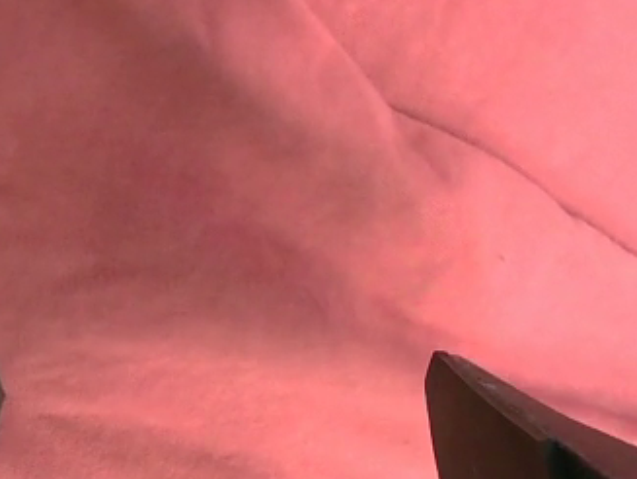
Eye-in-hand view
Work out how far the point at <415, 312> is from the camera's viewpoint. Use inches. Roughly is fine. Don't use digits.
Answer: Eight inches
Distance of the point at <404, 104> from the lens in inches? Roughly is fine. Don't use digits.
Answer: Seven inches
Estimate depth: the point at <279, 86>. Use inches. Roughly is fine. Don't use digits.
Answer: Six inches
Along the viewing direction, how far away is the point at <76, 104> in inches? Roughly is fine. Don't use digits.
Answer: Six inches
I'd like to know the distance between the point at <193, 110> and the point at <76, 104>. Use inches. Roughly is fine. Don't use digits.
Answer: One inch
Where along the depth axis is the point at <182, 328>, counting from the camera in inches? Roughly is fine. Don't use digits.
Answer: Six inches
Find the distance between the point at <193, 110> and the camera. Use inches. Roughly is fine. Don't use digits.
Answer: Six inches
